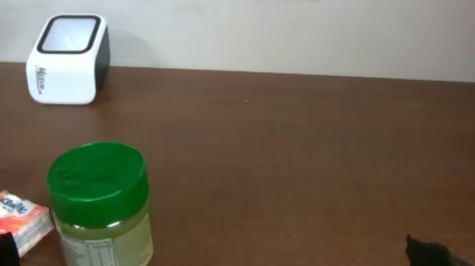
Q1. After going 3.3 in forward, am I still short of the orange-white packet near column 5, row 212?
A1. yes

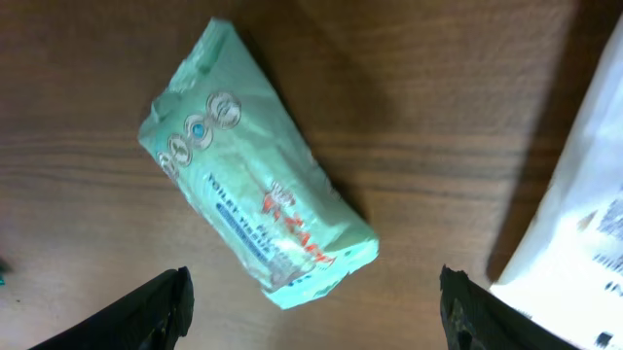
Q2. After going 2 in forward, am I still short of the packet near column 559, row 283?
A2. no

